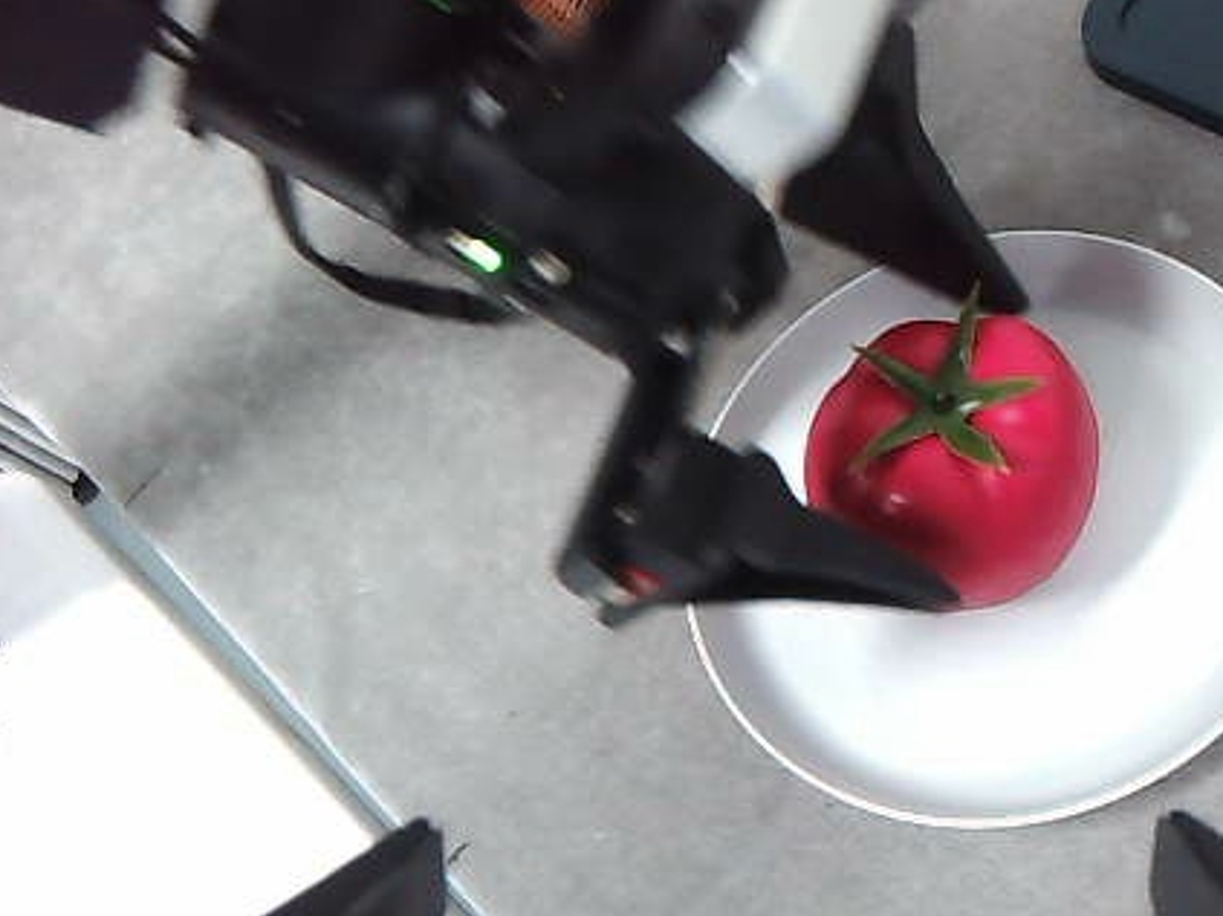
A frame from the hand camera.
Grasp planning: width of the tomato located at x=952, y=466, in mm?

74 millimetres

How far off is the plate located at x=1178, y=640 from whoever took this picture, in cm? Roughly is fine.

35 centimetres

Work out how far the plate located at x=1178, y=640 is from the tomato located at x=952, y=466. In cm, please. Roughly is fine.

8 centimetres

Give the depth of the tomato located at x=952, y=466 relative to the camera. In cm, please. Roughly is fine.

32 centimetres

